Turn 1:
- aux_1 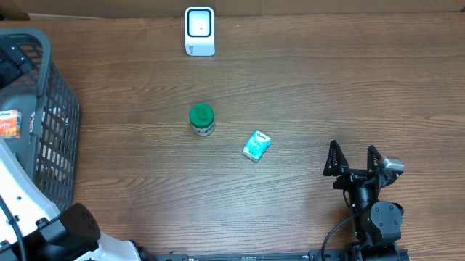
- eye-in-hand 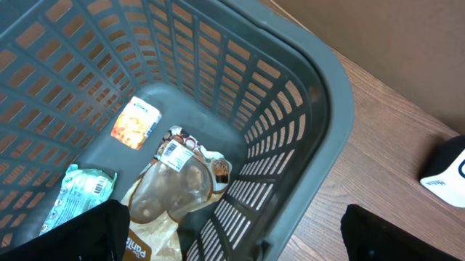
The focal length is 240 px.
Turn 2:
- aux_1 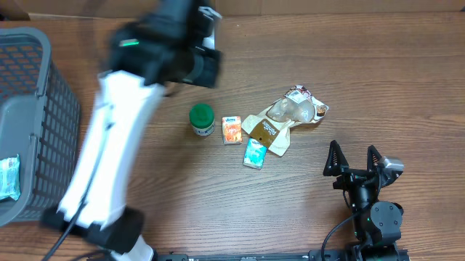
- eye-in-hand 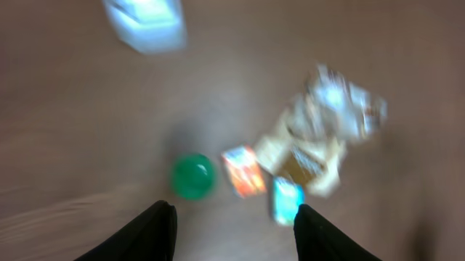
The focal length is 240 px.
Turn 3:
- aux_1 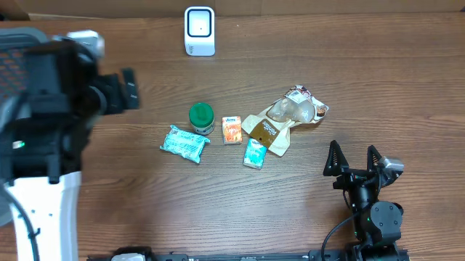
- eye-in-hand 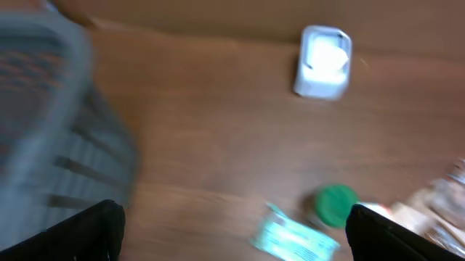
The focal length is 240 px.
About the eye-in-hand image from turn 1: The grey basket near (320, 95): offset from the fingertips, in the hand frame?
right: 71 millimeters, up: 14 millimeters, forward: 113 millimeters
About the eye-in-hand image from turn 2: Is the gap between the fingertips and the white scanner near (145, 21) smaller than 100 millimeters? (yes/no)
no
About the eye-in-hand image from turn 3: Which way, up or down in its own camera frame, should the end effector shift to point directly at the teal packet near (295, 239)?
down
